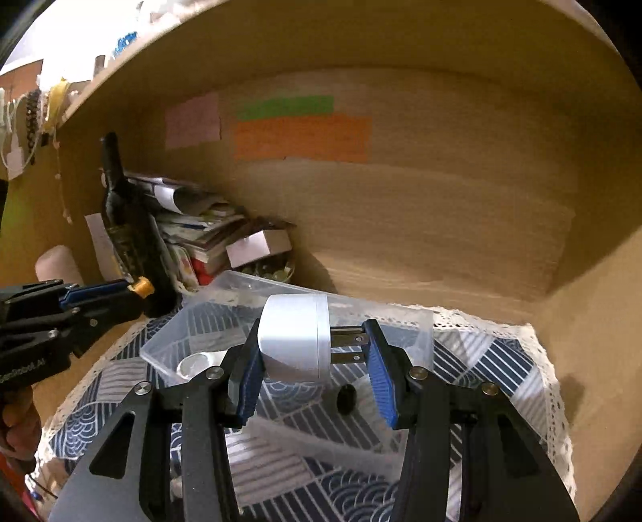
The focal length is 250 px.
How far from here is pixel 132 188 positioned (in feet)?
0.86

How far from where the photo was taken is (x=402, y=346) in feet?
0.93

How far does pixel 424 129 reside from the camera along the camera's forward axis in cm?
24.3

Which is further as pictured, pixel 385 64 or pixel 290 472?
pixel 385 64

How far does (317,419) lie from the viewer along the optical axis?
209 millimetres

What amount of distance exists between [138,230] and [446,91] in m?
0.43

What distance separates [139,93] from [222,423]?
0.49 m

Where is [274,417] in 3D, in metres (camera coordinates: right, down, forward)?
(-0.040, 0.149, 0.211)

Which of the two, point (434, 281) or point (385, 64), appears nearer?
point (385, 64)

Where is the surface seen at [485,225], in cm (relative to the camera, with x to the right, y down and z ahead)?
(22.5, -5.4, 26.7)

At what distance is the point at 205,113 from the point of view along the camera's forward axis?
1.064ft

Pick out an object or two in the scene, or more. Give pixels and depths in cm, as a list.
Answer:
- white plug adapter [295,337]: 9.7 cm

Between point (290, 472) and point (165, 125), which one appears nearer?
point (290, 472)

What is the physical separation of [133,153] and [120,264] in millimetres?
271

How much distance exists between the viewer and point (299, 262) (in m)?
0.40

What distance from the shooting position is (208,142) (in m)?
0.35

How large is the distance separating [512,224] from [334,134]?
267mm

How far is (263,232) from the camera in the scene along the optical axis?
12.70 inches
